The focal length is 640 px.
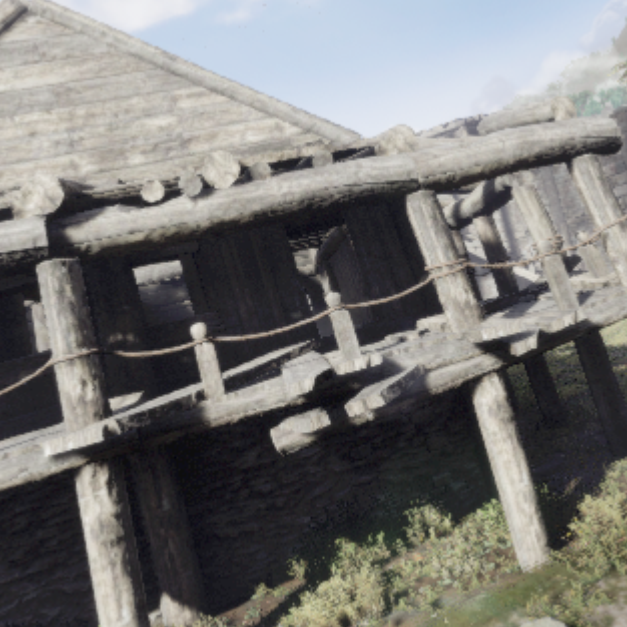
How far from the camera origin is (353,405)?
679cm

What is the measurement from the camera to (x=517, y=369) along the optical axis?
60.8 feet

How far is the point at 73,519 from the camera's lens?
8.97m

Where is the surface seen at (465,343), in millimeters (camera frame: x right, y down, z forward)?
(1787, 335, 7318)

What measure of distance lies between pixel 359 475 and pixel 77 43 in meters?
7.58

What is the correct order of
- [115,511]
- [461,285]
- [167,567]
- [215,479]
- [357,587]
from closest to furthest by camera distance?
[115,511]
[461,285]
[357,587]
[167,567]
[215,479]

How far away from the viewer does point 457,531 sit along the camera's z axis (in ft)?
28.9

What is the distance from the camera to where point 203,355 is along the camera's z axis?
23.8 ft

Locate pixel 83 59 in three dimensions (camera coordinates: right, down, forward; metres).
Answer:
(-3.35, -3.81, 9.79)

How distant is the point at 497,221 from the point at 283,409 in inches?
979

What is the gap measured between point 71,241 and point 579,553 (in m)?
6.51

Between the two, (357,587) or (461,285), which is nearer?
(461,285)

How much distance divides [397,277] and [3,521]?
6006mm

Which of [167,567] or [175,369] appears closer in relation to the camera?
[167,567]

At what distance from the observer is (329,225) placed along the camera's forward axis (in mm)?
12438

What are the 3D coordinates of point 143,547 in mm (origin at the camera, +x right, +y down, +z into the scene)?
(-2095, 2951, 8996)

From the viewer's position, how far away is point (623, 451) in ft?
32.3

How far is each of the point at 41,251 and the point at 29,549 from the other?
4.02m

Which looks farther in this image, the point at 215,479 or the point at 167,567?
the point at 215,479

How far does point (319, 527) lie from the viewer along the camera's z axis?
9373 mm

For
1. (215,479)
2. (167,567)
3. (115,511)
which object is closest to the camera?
(115,511)

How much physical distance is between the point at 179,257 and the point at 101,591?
14.5ft

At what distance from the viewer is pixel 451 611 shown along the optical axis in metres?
6.78
